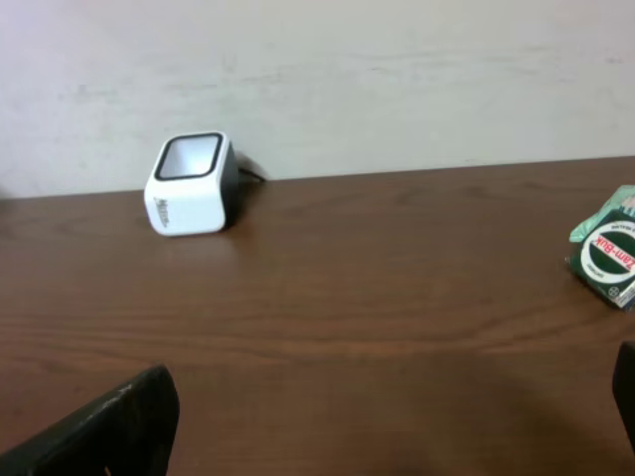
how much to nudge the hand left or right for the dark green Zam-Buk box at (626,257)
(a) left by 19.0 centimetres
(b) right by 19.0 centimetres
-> b
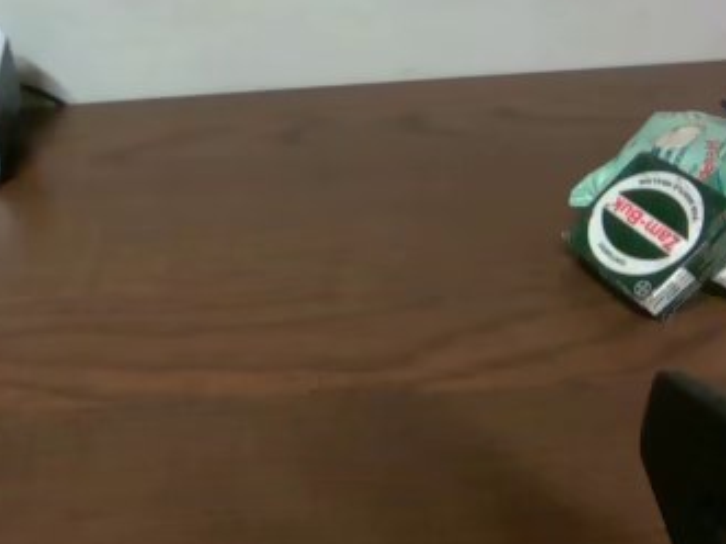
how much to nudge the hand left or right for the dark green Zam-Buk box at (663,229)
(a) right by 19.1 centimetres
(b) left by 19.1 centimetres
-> a
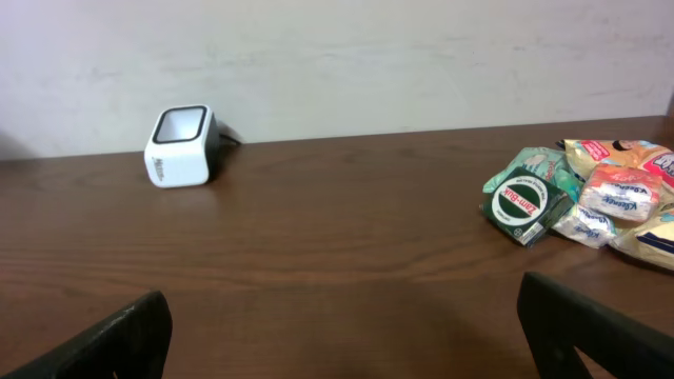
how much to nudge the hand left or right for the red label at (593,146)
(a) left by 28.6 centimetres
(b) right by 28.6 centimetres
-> b
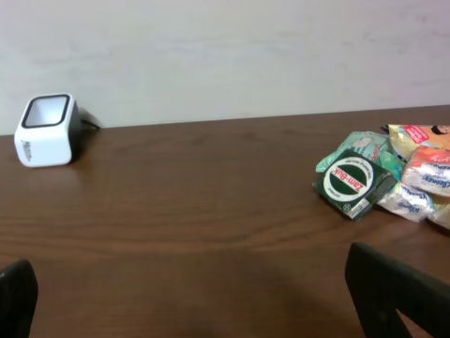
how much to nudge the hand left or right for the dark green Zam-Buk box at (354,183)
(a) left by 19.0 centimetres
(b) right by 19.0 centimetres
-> b
